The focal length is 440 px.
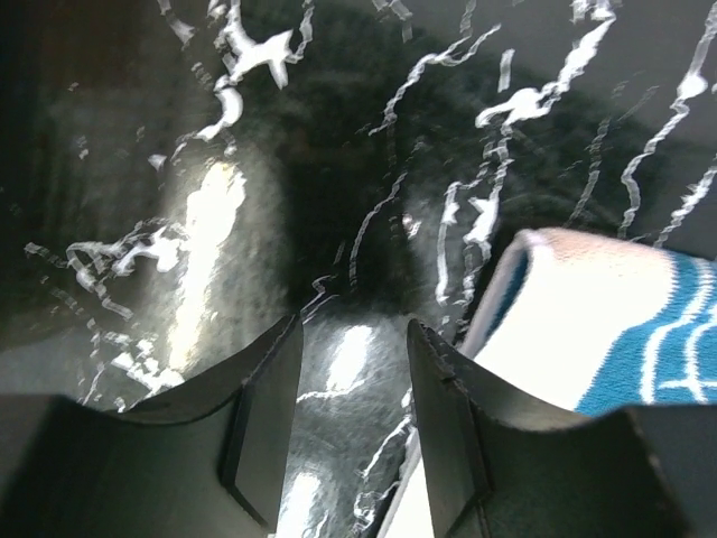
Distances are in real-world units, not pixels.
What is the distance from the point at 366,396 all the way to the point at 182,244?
0.09m

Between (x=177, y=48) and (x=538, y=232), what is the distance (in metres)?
0.13

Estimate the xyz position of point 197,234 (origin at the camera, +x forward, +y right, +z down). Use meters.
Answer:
(0.146, -0.054, -0.013)

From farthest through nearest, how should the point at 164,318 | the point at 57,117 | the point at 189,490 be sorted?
the point at 164,318 > the point at 57,117 > the point at 189,490

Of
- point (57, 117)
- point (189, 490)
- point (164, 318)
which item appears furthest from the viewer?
point (164, 318)

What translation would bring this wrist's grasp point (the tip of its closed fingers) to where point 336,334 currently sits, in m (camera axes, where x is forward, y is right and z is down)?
(0.013, -0.007, 0.004)

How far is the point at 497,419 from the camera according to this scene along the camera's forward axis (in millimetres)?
64

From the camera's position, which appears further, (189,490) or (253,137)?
(253,137)

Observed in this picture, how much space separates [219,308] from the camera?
156mm

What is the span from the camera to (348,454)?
18.2 cm

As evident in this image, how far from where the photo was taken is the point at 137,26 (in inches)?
4.90

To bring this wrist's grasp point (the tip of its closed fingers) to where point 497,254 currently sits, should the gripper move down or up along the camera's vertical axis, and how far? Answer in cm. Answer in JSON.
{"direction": "up", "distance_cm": 2.6}

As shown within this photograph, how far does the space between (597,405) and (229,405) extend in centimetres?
15.2

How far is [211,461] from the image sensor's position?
0.07 metres

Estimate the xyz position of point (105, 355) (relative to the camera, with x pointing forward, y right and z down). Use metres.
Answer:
(0.159, -0.093, 0.030)

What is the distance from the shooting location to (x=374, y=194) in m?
0.15

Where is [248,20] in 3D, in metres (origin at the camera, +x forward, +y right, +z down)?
(0.126, -0.033, -0.074)

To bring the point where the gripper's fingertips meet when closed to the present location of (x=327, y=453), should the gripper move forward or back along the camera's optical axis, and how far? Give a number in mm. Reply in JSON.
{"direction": "forward", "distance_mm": 32}

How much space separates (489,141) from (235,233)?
89 mm

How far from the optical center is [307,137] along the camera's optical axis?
0.14m

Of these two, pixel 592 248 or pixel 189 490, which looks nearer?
pixel 189 490

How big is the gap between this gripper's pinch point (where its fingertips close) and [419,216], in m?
0.04

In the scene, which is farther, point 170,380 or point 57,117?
point 170,380

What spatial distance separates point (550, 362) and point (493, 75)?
0.336 feet

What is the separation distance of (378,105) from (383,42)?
18 mm

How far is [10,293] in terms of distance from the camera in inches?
5.82

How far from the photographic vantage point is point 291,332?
0.14 meters
